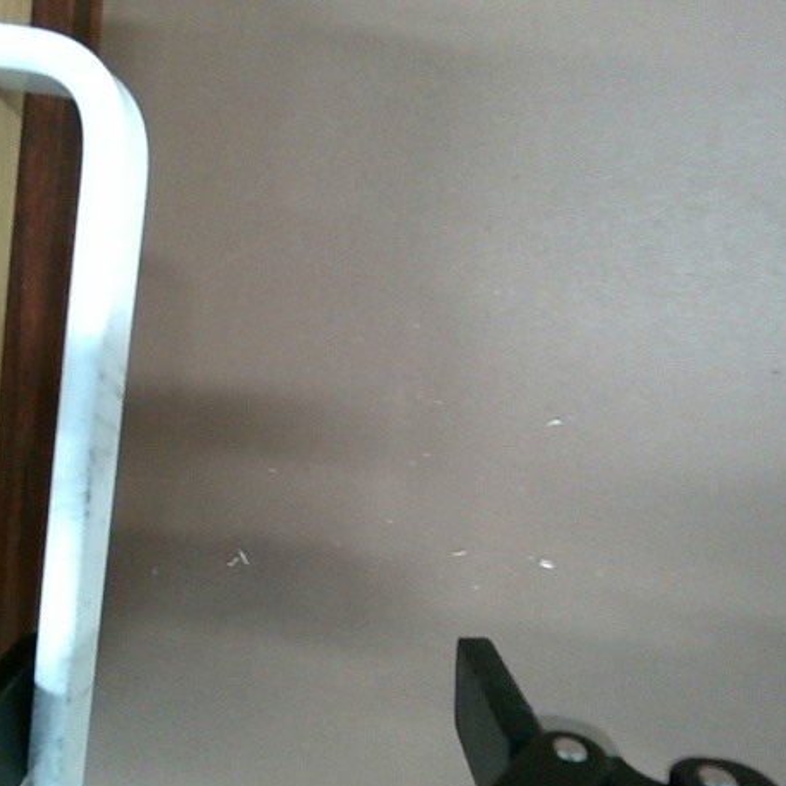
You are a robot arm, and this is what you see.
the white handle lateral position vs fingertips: 4.0 centimetres to the left
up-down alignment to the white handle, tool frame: 13.2 centimetres up
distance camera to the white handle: 12.1 centimetres
